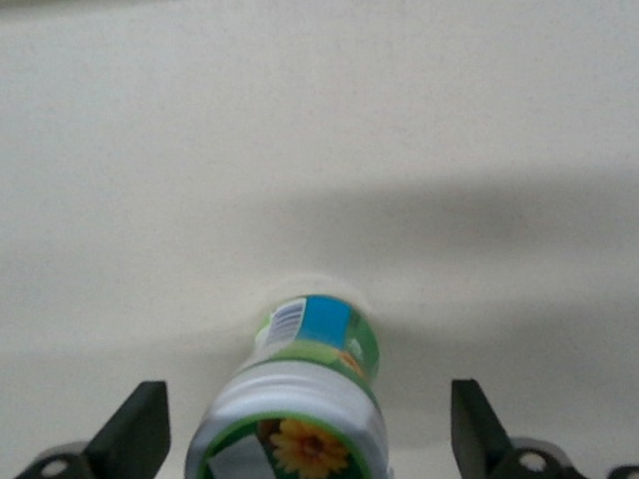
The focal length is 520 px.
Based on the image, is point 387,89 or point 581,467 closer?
point 387,89

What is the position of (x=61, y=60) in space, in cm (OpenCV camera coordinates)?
(-9.8, -6.8, 19.8)

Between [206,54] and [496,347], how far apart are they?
160mm

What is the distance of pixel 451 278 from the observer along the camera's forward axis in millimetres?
204

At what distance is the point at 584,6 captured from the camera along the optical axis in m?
0.178

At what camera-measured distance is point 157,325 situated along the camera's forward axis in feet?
0.715

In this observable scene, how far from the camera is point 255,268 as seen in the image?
8.24 inches

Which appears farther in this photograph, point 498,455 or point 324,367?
point 324,367

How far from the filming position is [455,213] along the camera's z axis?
0.649ft

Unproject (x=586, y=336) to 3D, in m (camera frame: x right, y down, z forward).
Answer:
(0.106, 0.039, 0.204)

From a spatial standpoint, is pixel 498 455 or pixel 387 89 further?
pixel 387 89

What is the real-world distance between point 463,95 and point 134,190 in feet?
0.430

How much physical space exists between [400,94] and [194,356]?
0.134 meters

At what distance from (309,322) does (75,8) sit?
0.145 metres

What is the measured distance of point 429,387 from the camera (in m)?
0.214

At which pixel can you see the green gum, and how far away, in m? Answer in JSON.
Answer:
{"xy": [297, 426], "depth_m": 0.127}

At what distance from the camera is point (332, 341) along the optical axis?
6.59 inches

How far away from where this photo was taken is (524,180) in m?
0.193

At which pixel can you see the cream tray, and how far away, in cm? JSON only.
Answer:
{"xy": [515, 87], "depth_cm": 18.6}
